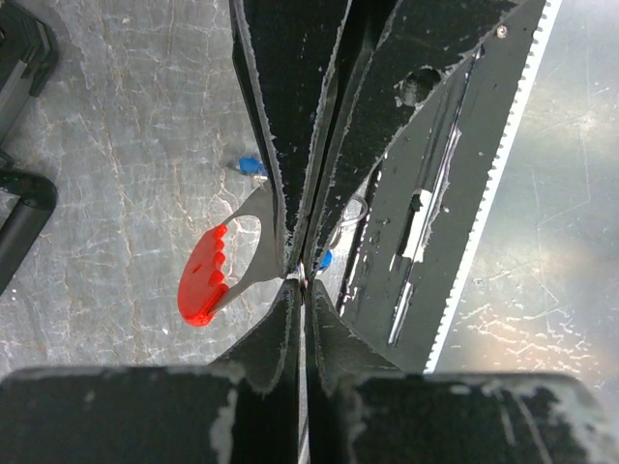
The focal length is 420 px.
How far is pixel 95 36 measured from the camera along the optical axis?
12.46 inches

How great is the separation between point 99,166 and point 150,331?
6.20 inches

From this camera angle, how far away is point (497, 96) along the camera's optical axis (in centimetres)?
39.3

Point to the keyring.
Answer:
[363, 210]

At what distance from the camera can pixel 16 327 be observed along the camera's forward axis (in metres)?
0.367

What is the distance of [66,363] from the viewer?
0.386 meters

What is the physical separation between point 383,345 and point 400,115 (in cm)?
39.1

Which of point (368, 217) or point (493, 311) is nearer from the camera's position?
point (368, 217)

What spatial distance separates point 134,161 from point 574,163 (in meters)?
0.429

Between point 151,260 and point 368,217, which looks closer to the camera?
point 151,260

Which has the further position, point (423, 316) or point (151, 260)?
point (423, 316)

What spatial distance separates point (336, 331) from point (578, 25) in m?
0.441

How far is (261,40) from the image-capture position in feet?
0.241

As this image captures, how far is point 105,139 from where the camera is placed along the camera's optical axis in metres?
0.339

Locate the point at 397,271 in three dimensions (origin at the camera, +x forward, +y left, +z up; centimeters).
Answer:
(42.7, -9.0, -4.0)

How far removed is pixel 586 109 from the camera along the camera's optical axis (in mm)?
416

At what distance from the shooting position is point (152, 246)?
371 millimetres

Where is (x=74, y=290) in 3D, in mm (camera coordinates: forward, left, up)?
(368, 208, -52)
